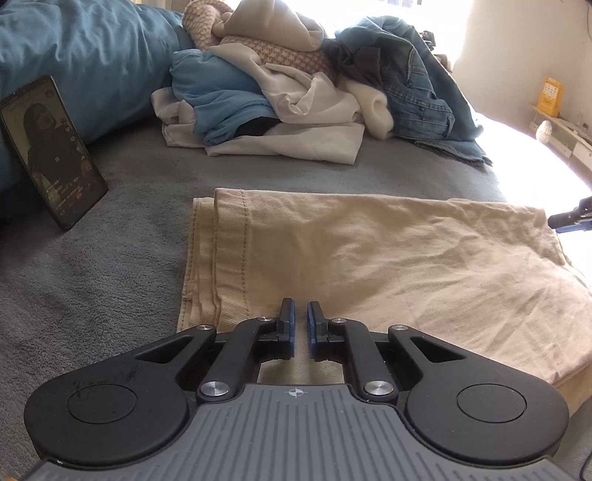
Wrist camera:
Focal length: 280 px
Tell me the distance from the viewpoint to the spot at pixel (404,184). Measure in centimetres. Approximately 30.9 cm
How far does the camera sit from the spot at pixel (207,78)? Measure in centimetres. Approximately 31.3 cm
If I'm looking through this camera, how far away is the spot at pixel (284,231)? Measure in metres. Approximately 0.168 m
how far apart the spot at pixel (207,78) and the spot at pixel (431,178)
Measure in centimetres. Approximately 32.8 cm
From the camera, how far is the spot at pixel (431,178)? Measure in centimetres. Approximately 33.1 cm
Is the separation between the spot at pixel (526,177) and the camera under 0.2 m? No
